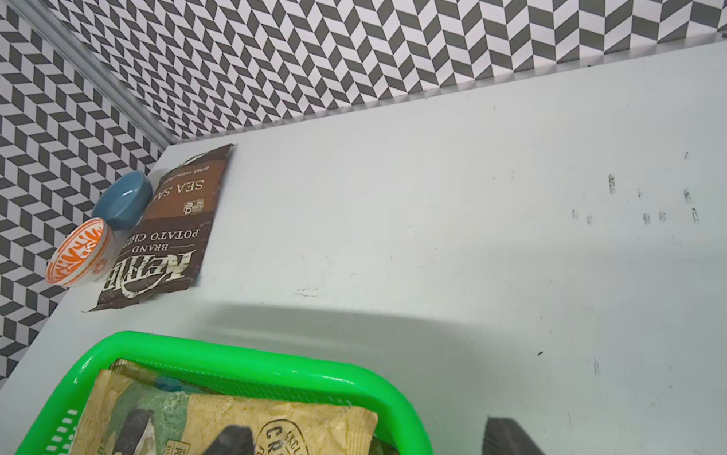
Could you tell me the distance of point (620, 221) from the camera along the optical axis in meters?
0.331

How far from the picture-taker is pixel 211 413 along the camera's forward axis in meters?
0.263

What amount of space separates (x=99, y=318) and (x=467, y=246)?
0.532 m

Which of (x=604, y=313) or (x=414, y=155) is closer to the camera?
(x=604, y=313)

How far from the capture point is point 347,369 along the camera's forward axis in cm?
24.7

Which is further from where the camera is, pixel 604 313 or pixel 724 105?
pixel 724 105

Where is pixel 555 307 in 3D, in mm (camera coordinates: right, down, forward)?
(148, 58, 312)

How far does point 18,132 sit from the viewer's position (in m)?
0.608

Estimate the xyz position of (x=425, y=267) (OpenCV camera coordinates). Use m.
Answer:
(0.059, 0.035, 0.376)

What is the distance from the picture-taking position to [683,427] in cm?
24.8

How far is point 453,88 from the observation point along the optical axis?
0.517 m

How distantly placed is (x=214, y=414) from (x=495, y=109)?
15.73 inches

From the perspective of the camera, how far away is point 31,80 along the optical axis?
62.1 cm

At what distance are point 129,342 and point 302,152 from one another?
0.322m

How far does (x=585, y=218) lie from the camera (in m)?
0.343

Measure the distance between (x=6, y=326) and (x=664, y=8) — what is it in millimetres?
972

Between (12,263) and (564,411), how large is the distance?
31.36 inches

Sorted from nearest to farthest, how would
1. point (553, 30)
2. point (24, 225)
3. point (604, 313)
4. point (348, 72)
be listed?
point (604, 313) → point (553, 30) → point (348, 72) → point (24, 225)

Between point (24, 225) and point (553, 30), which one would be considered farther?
point (24, 225)

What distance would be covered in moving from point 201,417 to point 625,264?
0.333 metres

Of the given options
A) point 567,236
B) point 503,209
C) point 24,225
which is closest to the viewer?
point 567,236

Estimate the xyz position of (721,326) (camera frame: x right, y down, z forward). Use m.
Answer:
(0.234, 0.059, 0.268)

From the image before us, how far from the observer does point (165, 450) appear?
0.877ft
